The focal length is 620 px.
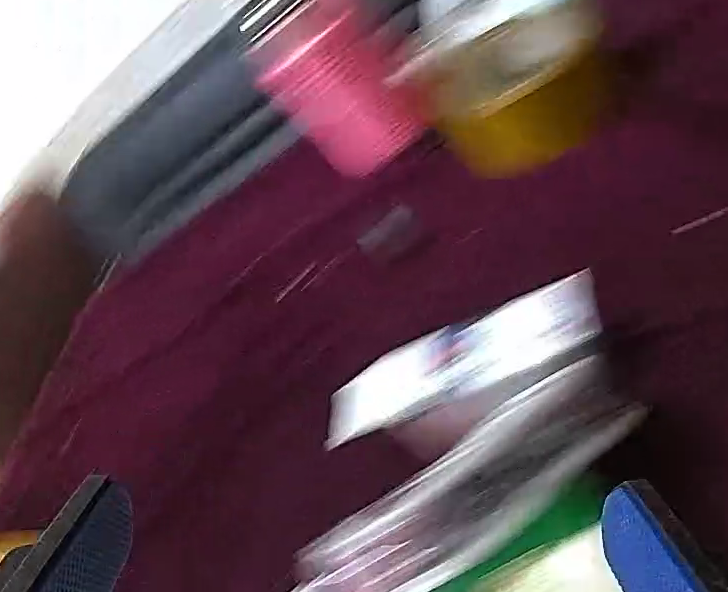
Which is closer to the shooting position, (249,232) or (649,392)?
(649,392)

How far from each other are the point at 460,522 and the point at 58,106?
6.656ft

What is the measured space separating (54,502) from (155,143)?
4.154 ft

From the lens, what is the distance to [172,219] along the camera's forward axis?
5.422ft

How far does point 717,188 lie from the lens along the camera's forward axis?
10.55 inches

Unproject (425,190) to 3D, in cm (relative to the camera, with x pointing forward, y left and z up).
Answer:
(44.9, -4.5, 7.8)

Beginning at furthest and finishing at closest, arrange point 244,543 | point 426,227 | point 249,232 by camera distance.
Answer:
point 249,232
point 426,227
point 244,543

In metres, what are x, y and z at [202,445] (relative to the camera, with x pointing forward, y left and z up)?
(0.419, 0.115, -0.106)

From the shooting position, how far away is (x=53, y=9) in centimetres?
155.9

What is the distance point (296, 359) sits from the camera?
0.414 meters

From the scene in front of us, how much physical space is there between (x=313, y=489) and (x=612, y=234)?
0.208 meters

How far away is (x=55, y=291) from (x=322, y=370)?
1651 millimetres

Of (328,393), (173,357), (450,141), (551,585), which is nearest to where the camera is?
(551,585)

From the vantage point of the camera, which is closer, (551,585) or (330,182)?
(551,585)

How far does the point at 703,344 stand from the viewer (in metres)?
0.226

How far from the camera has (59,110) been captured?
1.785m

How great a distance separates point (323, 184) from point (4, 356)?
1362mm

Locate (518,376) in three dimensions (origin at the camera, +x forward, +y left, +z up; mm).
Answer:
(239, -62, -32)

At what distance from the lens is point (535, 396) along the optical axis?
20.1 cm

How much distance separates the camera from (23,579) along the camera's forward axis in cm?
7.3

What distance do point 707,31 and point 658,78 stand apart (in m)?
0.055

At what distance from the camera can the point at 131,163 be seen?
5.367 ft

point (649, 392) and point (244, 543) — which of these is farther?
point (244, 543)
